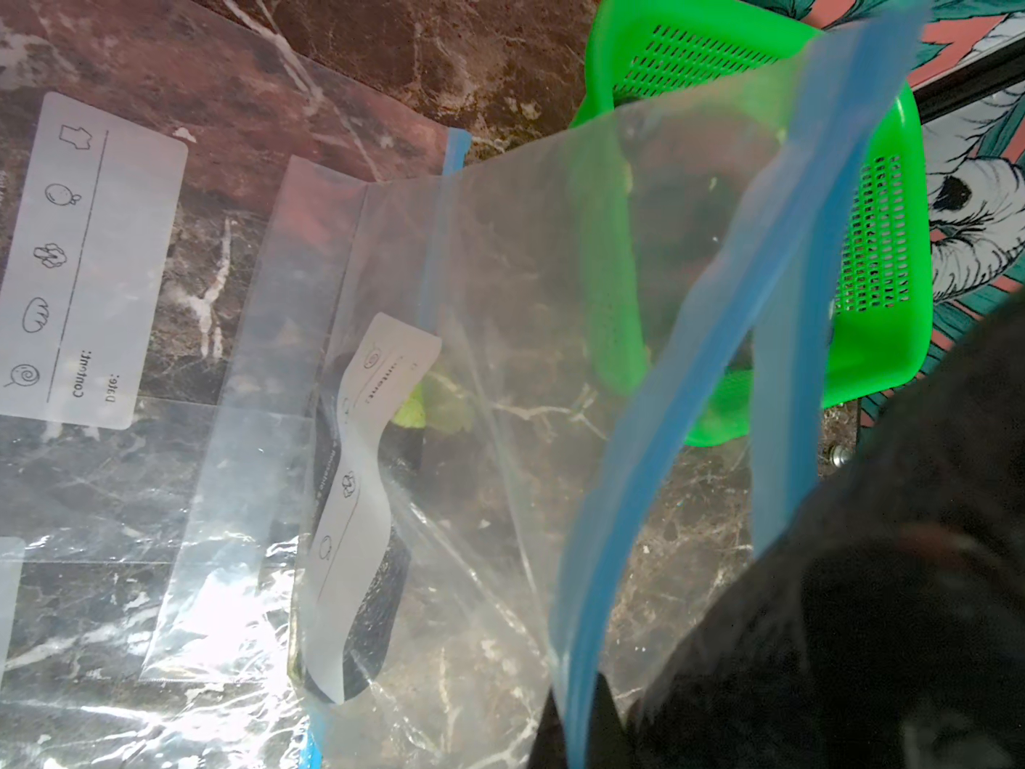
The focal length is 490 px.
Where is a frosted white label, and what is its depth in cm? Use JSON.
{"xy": [86, 264], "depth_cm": 23.0}
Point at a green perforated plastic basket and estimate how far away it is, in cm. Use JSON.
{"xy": [661, 46], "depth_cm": 31.6}
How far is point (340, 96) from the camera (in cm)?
28.6
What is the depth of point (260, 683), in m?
0.269
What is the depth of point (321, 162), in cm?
28.1
